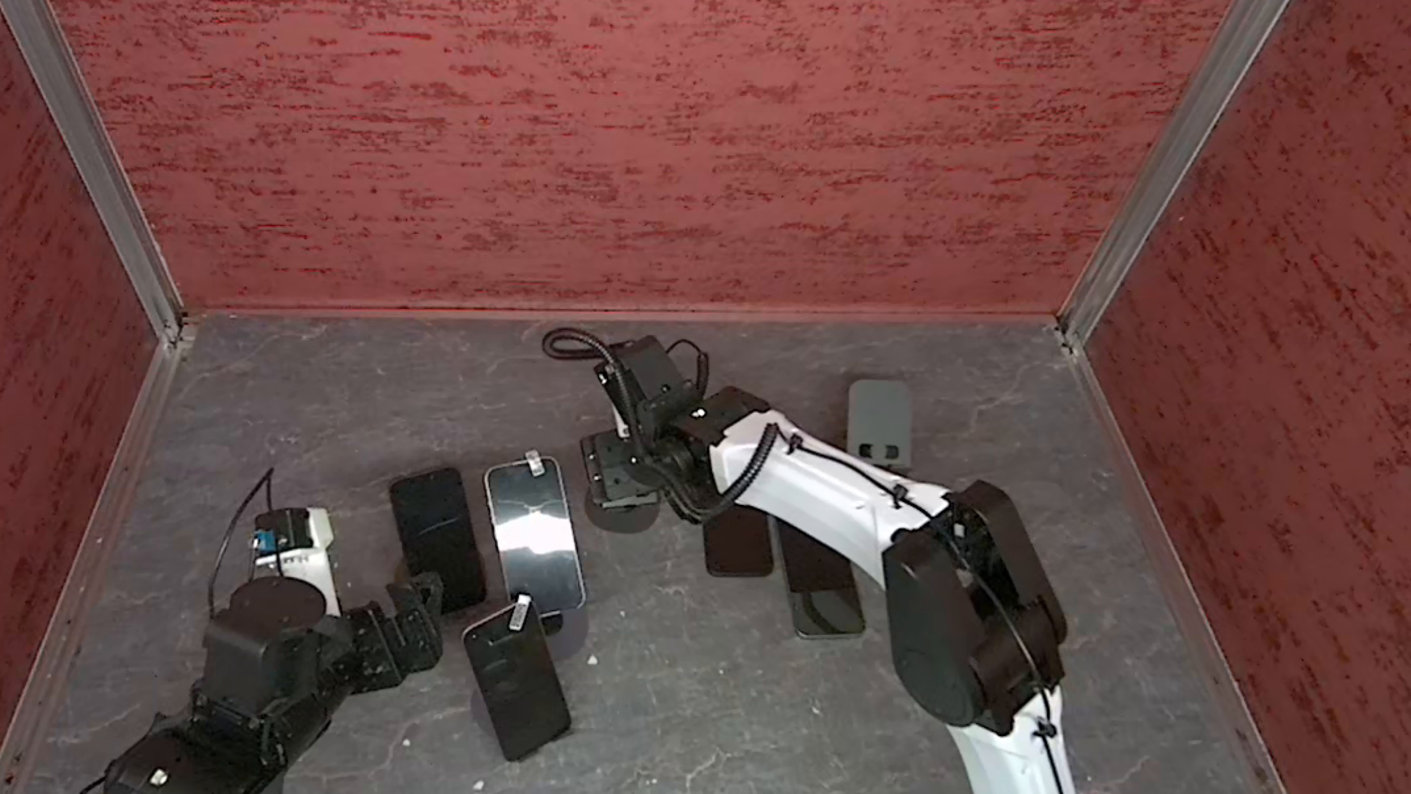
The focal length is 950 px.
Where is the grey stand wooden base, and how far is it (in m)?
(879, 409), 1.038 m
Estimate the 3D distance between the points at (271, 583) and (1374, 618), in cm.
89.8
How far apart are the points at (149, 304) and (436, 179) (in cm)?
43.2
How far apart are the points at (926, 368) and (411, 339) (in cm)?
64.9
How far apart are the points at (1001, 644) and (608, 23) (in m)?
0.683
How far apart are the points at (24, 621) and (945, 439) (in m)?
1.018
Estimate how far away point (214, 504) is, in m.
1.055
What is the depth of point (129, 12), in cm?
95.1
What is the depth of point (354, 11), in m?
0.939
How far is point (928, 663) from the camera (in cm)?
57.8
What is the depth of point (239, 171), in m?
1.092
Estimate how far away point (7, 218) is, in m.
0.932
